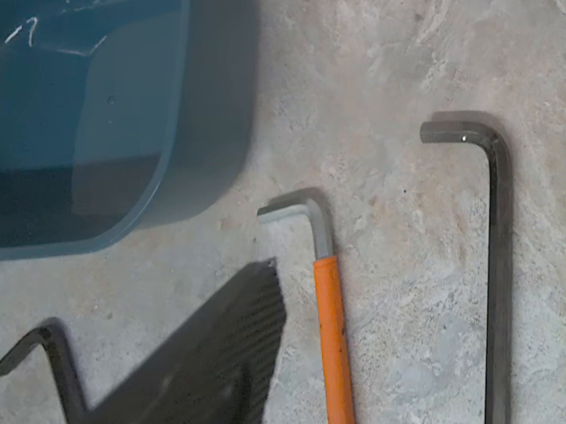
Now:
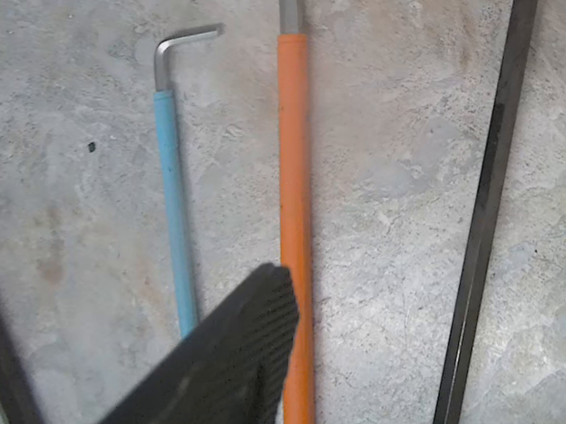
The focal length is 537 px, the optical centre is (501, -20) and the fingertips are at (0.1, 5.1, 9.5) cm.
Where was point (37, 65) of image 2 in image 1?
[151, 316]
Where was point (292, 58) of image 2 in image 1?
[325, 279]
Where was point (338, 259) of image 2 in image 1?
out of view
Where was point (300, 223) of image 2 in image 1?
out of view
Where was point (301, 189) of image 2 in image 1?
[344, 399]
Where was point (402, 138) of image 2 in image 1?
[422, 337]
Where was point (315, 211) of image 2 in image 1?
[359, 419]
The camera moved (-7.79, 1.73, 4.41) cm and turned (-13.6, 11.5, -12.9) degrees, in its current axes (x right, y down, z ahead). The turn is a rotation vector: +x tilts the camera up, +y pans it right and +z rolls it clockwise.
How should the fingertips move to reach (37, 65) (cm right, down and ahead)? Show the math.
Match in image 1: (151, 316)
Lens distortion: small
Without the rotation = (151, 316) rotated by (13.6, -11.5, 12.9) degrees = (-39, 101)
Shift in x = -39 - 37 = -76 px
Pixels from centre = -39 - 501 = -540 px
Depth = (focal length × move right - pixels from centre × move ahead) / shift = (537 × (-7.79) - (-540) × 4.41) / (-76) = (-4183.23 - (-2381.4)) / (-76) = -1801.83 / (-76) = 23.7 cm
Right of the camera ≈ -20.5 cm
Down from the camera ≈ 3.4 cm
From the fingertips = (right, down, depth) - fingertips = (-20.5, 3.4, 23.7) - (0.1, 5.1, 9.5) = (-20.6, -1.7, 14.2) cm
Is that point where the fingertips would close? no
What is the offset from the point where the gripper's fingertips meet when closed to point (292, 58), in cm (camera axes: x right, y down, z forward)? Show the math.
Match in image 1: (325, 279)
Lens distortion: small
Without the rotation = (325, 279) rotated by (13.6, -11.5, 12.9) degrees = (168, 93)
Shift in x = 168 - 292 = -124 px
Pixels from centre = 168 - 501 = -333 px
Depth = (focal length × move right - pixels from centre × move ahead) / shift = (537 × (-7.79) - (-333) × 4.41) / (-124) = (-4183.23 - (-1468.53)) / (-124) = -2714.7 / (-124) = 21.9 cm
Right of the camera ≈ -8.5 cm
Down from the camera ≈ 2.9 cm
From the fingertips = (right, down, depth) - fingertips = (-8.5, 2.9, 21.9) - (0.1, 5.1, 9.5) = (-8.6, -2.2, 12.4) cm
Is that point where the fingertips would close? no
